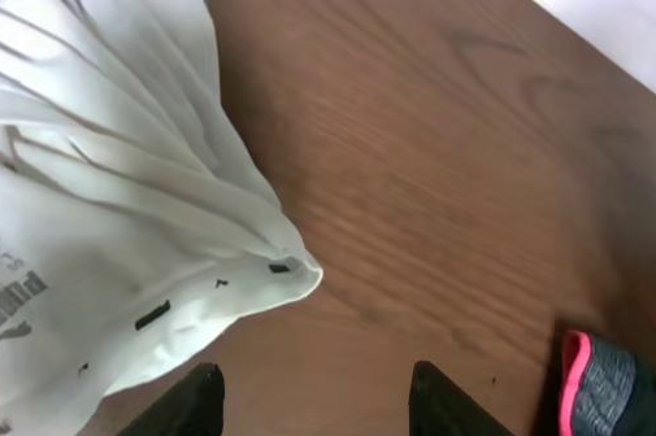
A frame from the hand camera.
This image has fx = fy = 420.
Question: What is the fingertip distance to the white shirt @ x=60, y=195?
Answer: Around 85 mm, I'd say.

